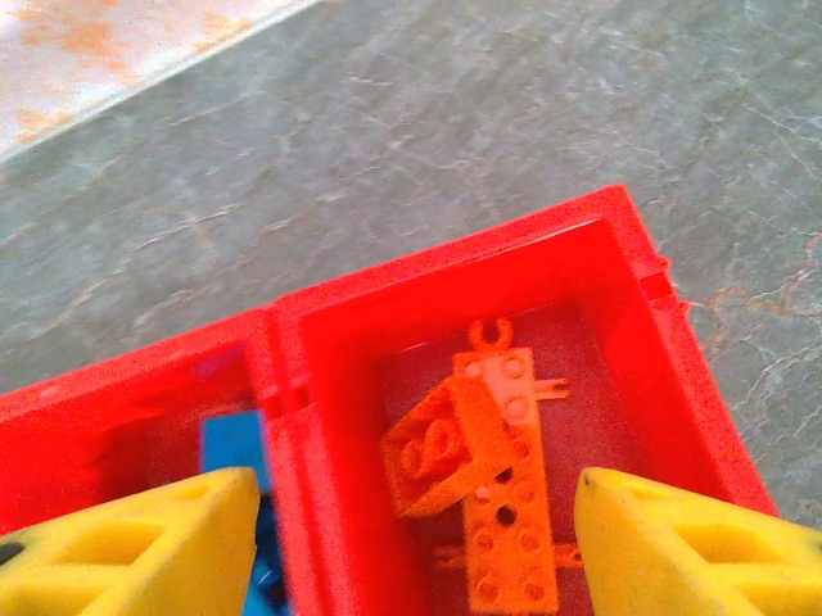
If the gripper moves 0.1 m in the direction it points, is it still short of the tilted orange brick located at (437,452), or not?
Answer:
no
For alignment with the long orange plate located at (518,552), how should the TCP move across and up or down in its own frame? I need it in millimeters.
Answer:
right by 37 mm / down by 88 mm
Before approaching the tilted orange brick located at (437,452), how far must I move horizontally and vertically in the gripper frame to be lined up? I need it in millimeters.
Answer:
right by 7 mm / down by 52 mm
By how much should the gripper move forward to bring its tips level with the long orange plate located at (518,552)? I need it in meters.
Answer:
0.05 m
